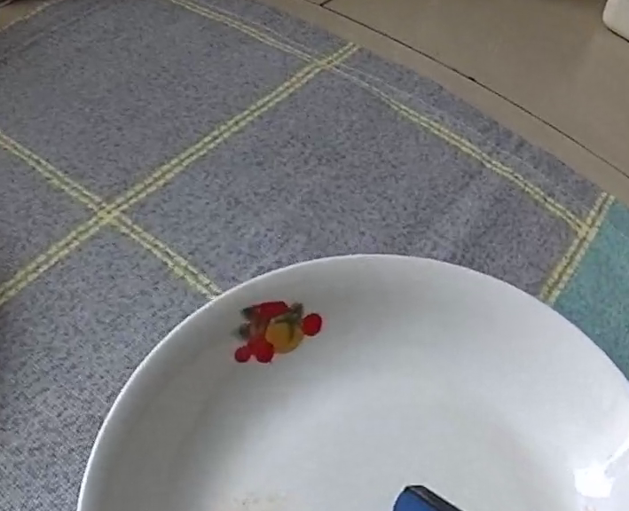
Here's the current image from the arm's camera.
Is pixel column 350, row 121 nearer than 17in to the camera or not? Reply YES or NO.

YES

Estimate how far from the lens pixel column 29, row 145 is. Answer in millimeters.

about 277mm

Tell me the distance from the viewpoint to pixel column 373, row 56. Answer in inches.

about 13.7in

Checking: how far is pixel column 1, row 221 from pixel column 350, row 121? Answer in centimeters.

about 16.3cm

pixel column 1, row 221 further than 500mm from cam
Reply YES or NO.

NO

